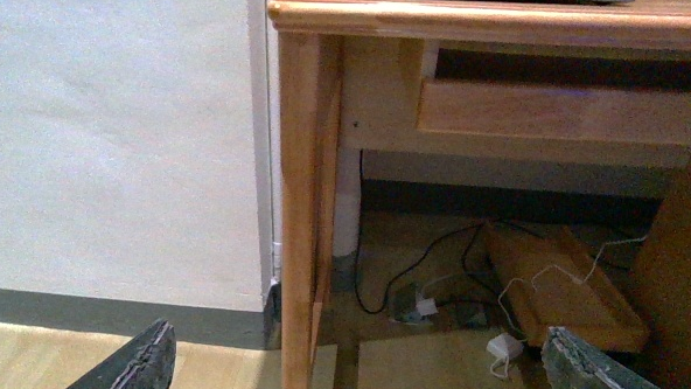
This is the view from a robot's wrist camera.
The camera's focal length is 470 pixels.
The in-plane displacement between the gripper axis and the desk leg seen at (x=308, y=56) amounts to 0.016 m left and 0.004 m up.
The along-axis distance from the fingertips to the desk leg seen at (x=308, y=56) works out to 0.382 m.
